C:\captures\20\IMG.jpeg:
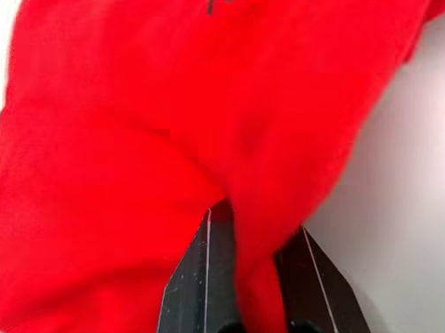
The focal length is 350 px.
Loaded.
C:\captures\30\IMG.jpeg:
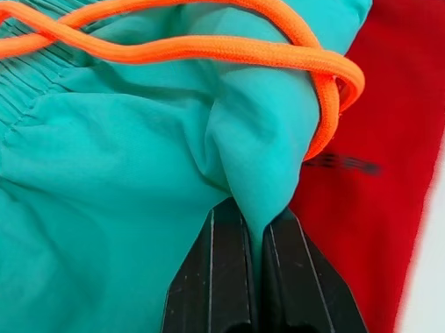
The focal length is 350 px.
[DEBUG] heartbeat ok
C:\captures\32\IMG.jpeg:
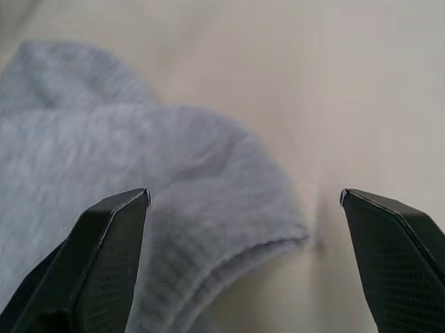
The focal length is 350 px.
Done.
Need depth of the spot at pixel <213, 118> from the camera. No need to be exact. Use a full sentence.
Looking through the camera, the spot at pixel <213, 118> is about 13 centimetres away.
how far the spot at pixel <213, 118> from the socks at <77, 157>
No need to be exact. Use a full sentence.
Taking depth into account, the spot at pixel <213, 118> and the socks at <77, 157> are 6 centimetres apart.
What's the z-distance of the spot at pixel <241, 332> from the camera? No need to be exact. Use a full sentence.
In this image, the depth of the spot at pixel <241, 332> is roughly 10 centimetres.
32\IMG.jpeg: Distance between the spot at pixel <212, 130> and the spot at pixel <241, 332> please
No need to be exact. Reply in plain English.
Straight-line distance, the spot at pixel <212, 130> to the spot at pixel <241, 332>: 7 centimetres.
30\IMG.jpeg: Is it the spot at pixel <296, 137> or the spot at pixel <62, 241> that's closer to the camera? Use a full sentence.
Of the spot at pixel <296, 137> and the spot at pixel <62, 241>, the one in front from the camera's view is the spot at pixel <296, 137>.
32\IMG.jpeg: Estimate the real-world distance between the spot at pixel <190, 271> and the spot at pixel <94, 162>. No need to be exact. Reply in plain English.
Straight-line distance, the spot at pixel <190, 271> to the spot at pixel <94, 162>: 6 centimetres.
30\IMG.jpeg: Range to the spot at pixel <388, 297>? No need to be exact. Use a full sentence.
The camera sees the spot at pixel <388, 297> at a depth of 11 centimetres.
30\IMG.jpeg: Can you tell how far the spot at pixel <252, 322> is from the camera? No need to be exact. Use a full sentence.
The depth of the spot at pixel <252, 322> is 6 centimetres.
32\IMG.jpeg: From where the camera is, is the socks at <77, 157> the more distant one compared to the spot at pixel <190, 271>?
Yes
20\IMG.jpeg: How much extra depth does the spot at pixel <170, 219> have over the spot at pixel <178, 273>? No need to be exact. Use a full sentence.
From the camera, the spot at pixel <170, 219> is more distant than the spot at pixel <178, 273> by 4 centimetres.
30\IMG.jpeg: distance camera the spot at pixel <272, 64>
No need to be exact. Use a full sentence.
Looking through the camera, the spot at pixel <272, 64> is about 8 centimetres away.
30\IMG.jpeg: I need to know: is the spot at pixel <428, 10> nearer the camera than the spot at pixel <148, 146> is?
No
